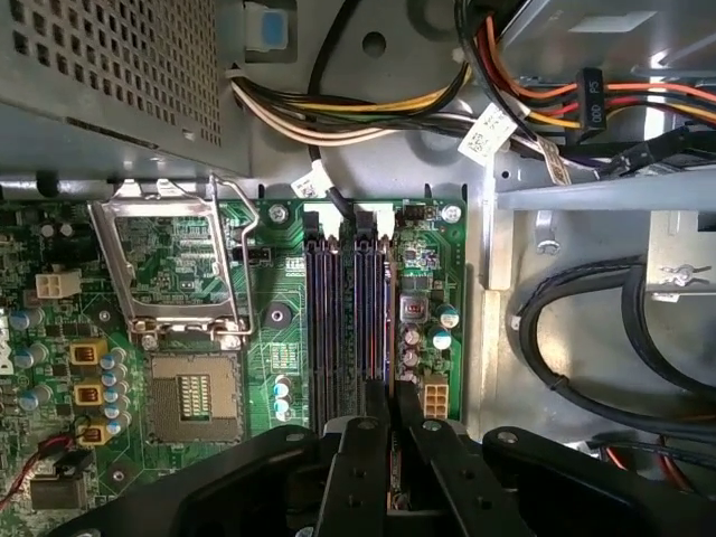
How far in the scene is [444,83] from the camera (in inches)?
7.30

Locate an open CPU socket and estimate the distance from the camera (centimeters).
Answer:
[196,396], 19.4 centimeters

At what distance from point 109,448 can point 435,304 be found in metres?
0.160

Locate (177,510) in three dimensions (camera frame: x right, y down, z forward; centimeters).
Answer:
(-3.3, 4.3, 7.9)

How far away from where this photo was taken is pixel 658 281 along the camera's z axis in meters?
0.146

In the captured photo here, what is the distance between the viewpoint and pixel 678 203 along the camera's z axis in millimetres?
80

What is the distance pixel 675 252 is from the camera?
14.4 centimetres

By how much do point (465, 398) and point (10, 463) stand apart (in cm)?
20.9

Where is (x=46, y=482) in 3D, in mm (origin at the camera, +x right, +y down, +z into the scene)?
(-141, 94, 197)

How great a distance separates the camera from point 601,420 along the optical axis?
0.213 meters

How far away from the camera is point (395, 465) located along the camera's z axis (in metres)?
0.127

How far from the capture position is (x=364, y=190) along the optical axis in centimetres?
19.1

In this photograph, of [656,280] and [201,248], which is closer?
[656,280]

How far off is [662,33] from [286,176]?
13.8 centimetres

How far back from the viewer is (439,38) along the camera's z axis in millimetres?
184

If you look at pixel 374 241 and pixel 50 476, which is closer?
pixel 374 241

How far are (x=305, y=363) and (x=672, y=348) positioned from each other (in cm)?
17.4

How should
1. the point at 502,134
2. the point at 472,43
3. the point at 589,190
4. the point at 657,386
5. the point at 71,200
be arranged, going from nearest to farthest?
the point at 589,190, the point at 472,43, the point at 502,134, the point at 71,200, the point at 657,386
